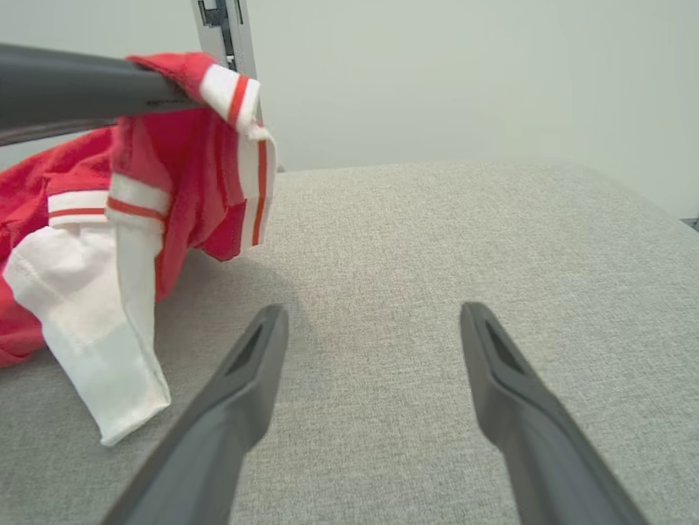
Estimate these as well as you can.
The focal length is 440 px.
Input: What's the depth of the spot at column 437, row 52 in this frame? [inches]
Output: 29.8
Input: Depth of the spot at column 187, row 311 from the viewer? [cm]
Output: 26.8
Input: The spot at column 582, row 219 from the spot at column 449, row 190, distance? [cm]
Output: 11.8
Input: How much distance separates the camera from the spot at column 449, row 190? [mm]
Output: 416
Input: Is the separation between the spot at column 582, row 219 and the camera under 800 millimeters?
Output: yes
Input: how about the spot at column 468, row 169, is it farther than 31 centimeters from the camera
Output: yes
